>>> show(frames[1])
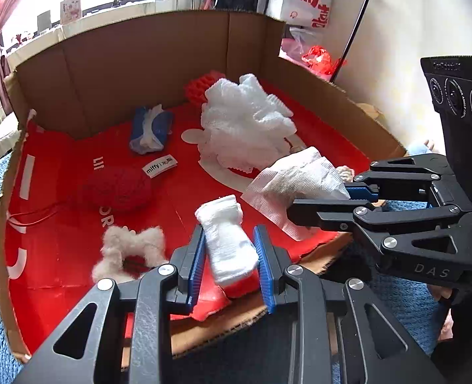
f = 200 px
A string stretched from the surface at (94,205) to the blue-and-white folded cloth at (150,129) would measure 99 mm.
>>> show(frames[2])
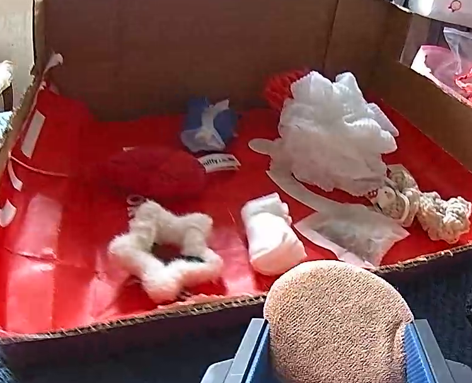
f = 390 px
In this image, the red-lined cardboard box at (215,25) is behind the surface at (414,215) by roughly 86 mm.
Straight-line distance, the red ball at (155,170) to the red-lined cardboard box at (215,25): 165 mm.
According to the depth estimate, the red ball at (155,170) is 255 mm from the camera.
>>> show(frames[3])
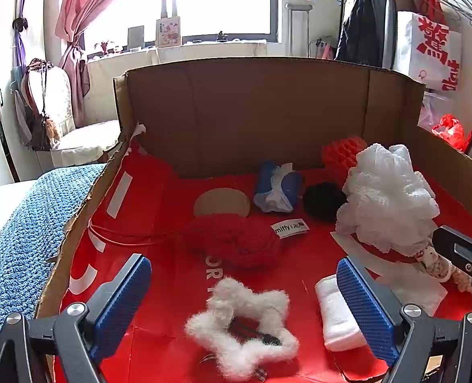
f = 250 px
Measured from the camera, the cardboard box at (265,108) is 260 mm away.
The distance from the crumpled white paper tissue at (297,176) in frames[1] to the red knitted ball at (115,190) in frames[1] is 136 mm.
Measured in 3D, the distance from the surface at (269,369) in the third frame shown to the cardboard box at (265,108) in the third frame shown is 240 mm.
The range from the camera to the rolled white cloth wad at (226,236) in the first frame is 111 mm.
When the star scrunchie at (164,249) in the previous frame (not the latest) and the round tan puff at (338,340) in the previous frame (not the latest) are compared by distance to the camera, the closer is the round tan puff.
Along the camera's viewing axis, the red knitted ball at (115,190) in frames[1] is 143 mm out.
